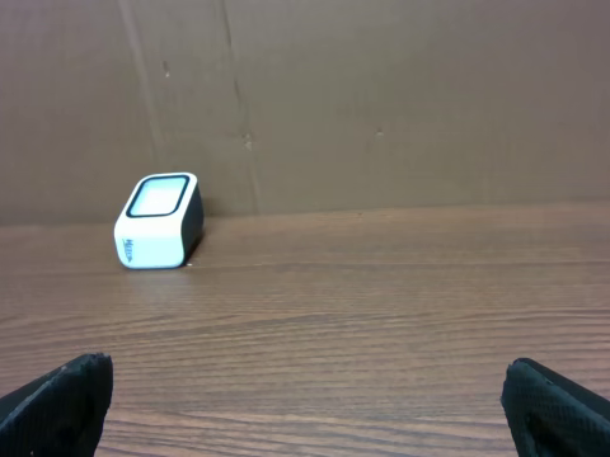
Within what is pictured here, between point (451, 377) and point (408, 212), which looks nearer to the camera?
point (451, 377)

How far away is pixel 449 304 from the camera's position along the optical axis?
1.301 ft

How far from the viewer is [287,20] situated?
52.7 centimetres

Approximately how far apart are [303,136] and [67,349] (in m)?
0.387

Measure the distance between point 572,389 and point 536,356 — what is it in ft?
0.967

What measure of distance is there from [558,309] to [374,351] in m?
0.176

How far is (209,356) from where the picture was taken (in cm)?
36.9

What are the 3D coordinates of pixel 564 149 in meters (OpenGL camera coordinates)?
(0.351, 0.107, -0.548)

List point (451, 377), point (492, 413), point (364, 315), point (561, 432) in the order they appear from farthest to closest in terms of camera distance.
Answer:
point (364, 315), point (451, 377), point (492, 413), point (561, 432)

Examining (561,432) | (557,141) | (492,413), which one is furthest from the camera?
(557,141)

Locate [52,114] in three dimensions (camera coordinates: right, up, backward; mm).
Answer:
(-384, 173, -627)

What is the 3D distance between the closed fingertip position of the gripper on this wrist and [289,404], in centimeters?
23.7

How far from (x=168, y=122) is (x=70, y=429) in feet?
1.907

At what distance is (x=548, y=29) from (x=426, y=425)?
0.481m

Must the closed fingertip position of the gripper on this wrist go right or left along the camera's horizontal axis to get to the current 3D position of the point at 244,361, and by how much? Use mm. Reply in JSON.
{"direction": "left", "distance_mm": 53}

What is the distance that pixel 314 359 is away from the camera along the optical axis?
34.9cm

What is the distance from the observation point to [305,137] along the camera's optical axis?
590mm

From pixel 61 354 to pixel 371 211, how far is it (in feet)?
1.391

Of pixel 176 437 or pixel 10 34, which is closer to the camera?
pixel 176 437

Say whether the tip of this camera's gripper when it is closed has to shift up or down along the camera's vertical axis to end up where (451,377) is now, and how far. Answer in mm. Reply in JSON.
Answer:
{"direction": "down", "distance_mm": 80}

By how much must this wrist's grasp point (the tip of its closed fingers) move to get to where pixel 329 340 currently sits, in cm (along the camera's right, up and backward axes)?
(2.2, -6.6, -27.3)

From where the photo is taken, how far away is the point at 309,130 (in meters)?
0.584

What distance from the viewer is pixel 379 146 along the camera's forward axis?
581 millimetres

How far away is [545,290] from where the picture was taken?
399 millimetres

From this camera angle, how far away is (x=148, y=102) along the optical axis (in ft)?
1.960

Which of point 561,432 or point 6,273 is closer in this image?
point 561,432

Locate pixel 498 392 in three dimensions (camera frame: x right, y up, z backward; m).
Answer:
(0.141, -0.120, -0.297)
